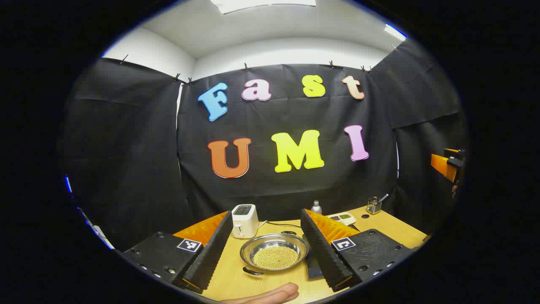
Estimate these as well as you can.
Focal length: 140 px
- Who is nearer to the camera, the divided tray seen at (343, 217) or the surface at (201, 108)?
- The divided tray seen at (343, 217).
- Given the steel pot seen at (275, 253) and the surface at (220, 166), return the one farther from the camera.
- The surface at (220, 166).
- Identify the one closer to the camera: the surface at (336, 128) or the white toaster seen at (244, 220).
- The white toaster seen at (244, 220).
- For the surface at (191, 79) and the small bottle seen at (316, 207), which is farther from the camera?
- The surface at (191, 79).
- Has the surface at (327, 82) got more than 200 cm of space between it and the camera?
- No.
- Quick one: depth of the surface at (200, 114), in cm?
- 95.0 cm.
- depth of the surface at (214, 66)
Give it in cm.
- 121.0 cm.
